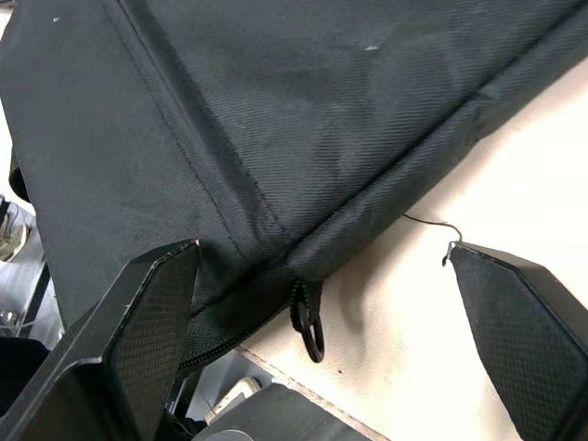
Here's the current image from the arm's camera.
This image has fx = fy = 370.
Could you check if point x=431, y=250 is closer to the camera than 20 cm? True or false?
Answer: True
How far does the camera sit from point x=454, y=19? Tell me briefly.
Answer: The depth of point x=454, y=19 is 9.0 cm.
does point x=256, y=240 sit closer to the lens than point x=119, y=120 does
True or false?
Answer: True
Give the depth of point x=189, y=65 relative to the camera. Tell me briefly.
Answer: The camera sees point x=189, y=65 at a depth of 12.7 cm.
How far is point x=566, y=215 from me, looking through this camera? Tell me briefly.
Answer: Point x=566, y=215 has a depth from the camera of 9.9 cm.
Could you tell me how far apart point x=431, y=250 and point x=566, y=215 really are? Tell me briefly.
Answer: In the real scene, point x=431, y=250 and point x=566, y=215 are separated by 3.6 cm, point to point.
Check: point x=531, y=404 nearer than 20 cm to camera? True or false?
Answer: True
